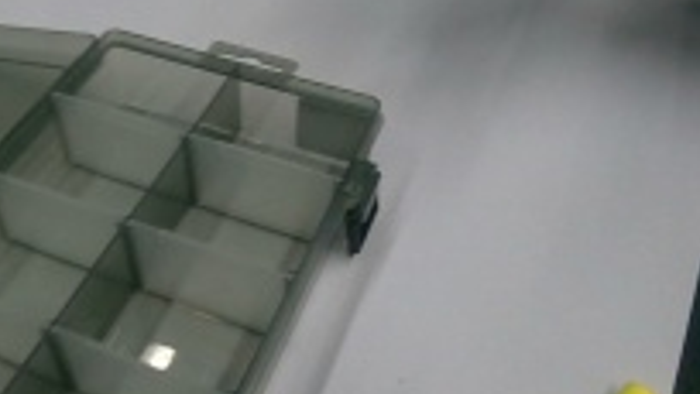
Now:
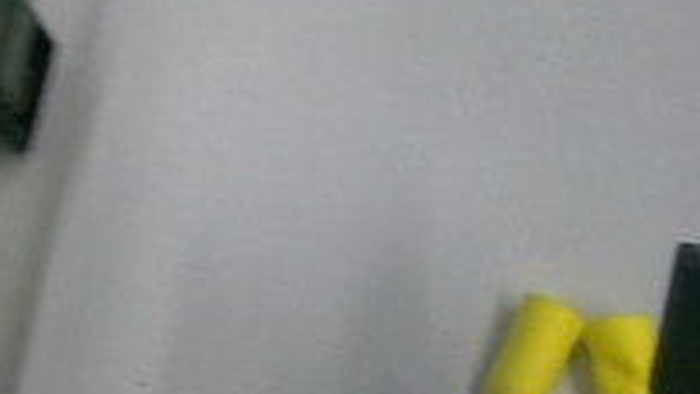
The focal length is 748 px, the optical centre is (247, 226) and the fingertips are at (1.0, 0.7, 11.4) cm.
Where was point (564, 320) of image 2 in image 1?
out of view
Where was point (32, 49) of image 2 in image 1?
[373, 206]
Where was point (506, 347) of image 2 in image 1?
out of view
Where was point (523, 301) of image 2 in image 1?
[624, 386]
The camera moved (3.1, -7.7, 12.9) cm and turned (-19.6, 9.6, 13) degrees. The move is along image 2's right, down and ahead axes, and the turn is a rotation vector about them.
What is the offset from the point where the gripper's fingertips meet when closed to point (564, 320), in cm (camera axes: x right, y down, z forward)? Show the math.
Match in image 1: out of view, so can't triangulate
Depth by eye ~ 14.2 cm
Right of the camera = (x - centre x) * depth / focal length = (564 - 247) * 14.2 / 748 = 6.0 cm
Down from the camera = (y - centre y) * depth / focal length = (320 - 226) * 14.2 / 748 = 1.8 cm
From the fingertips = (right, down, depth) - fingertips = (6.0, 1.8, 14.2) - (1.0, 0.7, 11.4) = (5.0, 1.1, 2.8) cm
Between the fingers? no
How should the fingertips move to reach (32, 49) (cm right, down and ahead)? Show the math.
Match in image 1: (373, 206)
Lens distortion: small
With the camera's turn undone = (373, 206) rotated by (19.6, -9.6, -13) degrees = (212, -75)
Parallax in x = 212 - 32 = 180 px
Pixels from centre = 212 - 247 = -35 px
Depth = (focal length * move right - pixels from centre * move ahead) / parallax = (748 * 3.1 - (-35) * 12.9) / 180 = (2318.8 - (-451.5)) / 180 = 2770.3 / 180 = 15.4 cm
Right of the camera = (x - centre x) * depth / focal length = (32 - 247) * 15.4 / 748 = -4.4 cm
Down from the camera = (y - centre y) * depth / focal length = (49 - 226) * 15.4 / 748 = -3.6 cm
From the fingertips = (right, down, depth) - fingertips = (-4.4, -3.6, 15.4) - (1.0, 0.7, 11.4) = (-5.4, -4.3, 4.0) cm
Between the fingers? no
